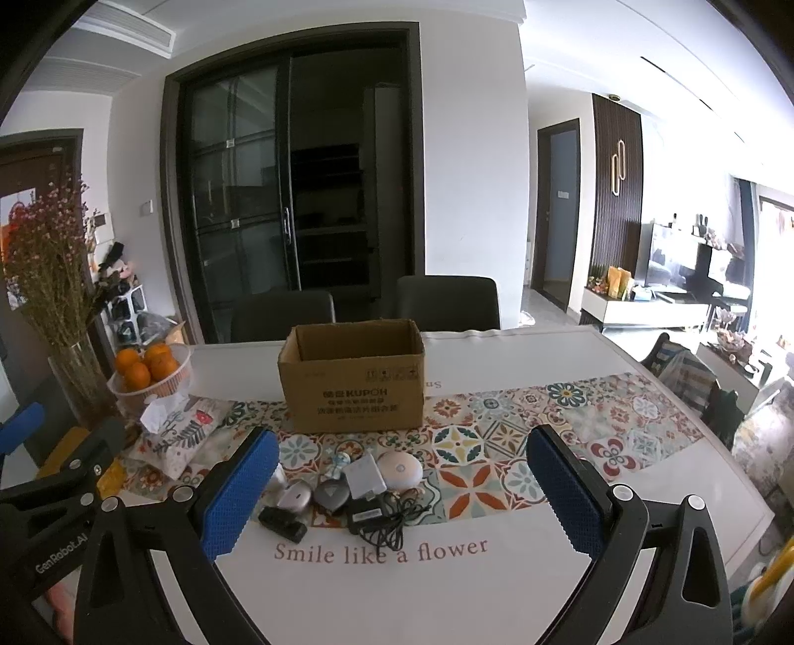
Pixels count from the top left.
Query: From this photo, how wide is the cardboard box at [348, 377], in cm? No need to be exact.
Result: I'd estimate 23 cm.
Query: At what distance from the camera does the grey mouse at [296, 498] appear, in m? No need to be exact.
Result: 0.36 m, roughly.
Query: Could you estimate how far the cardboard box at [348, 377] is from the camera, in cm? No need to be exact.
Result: Close to 46 cm.
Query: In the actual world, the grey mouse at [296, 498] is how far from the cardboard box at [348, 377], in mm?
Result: The distance is about 199 mm.
